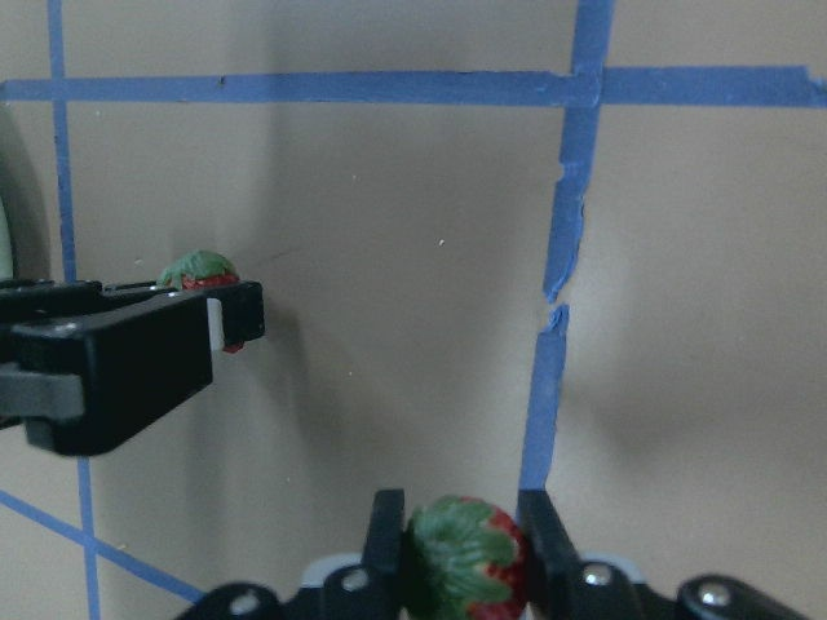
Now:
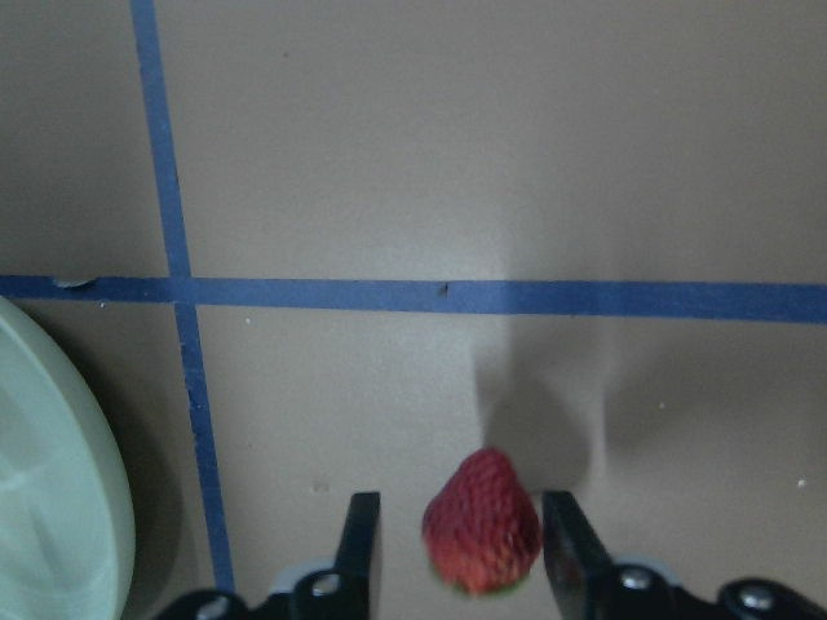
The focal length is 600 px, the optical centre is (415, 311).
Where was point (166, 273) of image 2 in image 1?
[49, 75]
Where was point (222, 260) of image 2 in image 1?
[85, 63]
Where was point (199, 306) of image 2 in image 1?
[68, 102]
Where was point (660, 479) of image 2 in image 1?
[356, 242]
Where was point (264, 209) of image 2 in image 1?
[112, 19]
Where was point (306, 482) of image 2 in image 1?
[131, 252]
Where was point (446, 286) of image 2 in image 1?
[222, 79]
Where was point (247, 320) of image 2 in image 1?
[98, 114]
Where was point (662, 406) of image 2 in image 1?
[357, 178]
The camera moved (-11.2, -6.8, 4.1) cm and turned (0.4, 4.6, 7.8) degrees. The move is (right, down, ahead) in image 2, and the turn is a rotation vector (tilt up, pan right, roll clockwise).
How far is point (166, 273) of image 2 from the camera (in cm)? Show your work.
In image 1: (49, 75)
Lens distortion: small
Without the rotation = (49, 75) rotated by (-0.4, -4.6, -7.8) degrees = (-50, 125)
Disparity in x = -50 - 166 = -216 px
Pixels from centre = -50 - 415 = -465 px
Depth = (focal length * move right - pixels from centre * move ahead) / disparity = (600 * (-11.2) - (-465) * 4.1) / (-216) = (-6720 - (-1906.5)) / (-216) = -4813.5 / (-216) = 22.3 cm
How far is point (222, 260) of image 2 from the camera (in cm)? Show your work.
In image 1: (85, 63)
Lens distortion: small
Without the rotation = (85, 63) rotated by (-0.4, -4.6, -7.8) degrees = (-12, 108)
Disparity in x = -12 - 222 = -234 px
Pixels from centre = -12 - 415 = -427 px
Depth = (focal length * move right - pixels from centre * move ahead) / disparity = (600 * (-11.2) - (-427) * 4.1) / (-234) = (-6720 - (-1750.7)) / (-234) = -4969.3 / (-234) = 21.2 cm
